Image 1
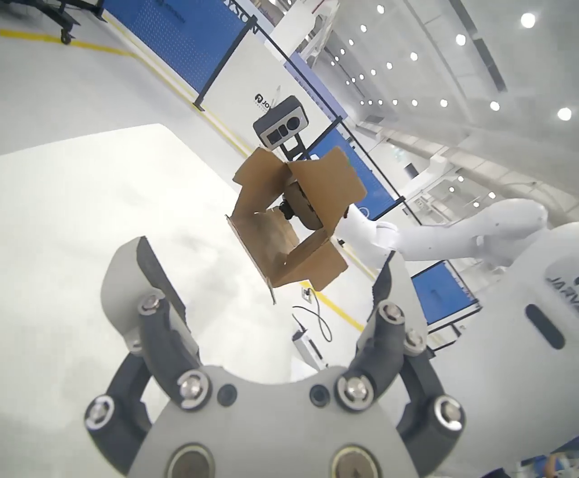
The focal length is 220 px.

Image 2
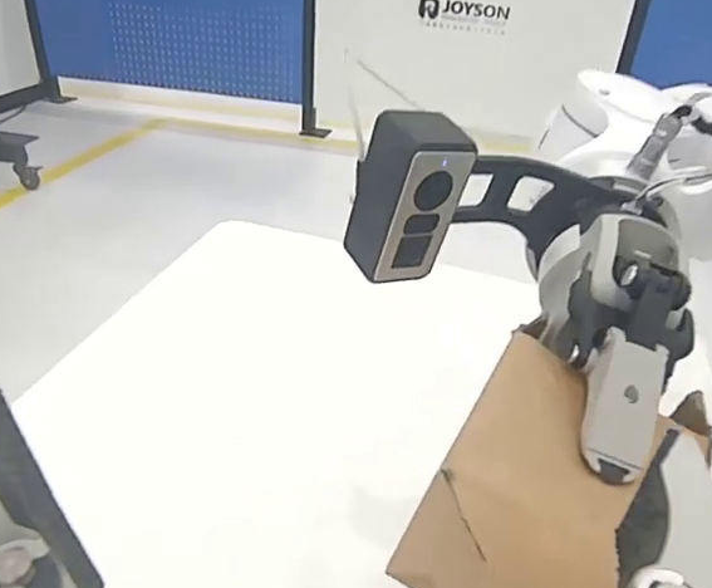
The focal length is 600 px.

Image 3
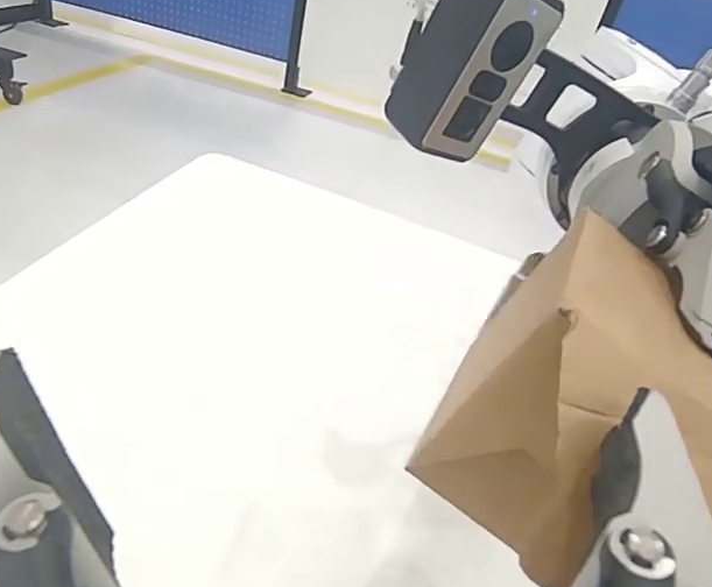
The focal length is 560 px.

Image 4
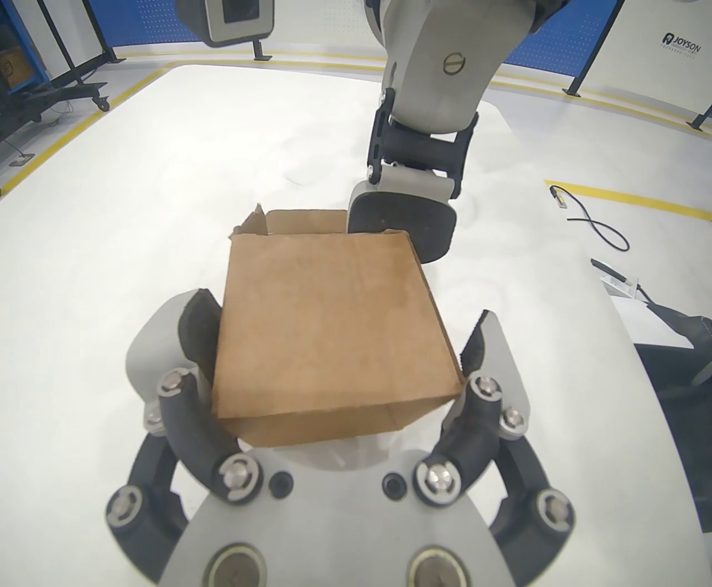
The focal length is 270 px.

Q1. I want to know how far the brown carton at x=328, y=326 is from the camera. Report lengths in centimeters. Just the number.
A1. 9.0

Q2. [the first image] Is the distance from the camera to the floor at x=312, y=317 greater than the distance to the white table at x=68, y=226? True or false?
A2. true

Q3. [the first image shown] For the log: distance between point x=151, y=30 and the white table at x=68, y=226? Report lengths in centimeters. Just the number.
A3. 338.6

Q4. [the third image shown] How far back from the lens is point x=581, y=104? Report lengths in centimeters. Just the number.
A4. 27.8

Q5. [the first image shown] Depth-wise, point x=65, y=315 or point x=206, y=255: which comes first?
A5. point x=65, y=315

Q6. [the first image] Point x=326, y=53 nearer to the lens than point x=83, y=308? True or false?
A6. false

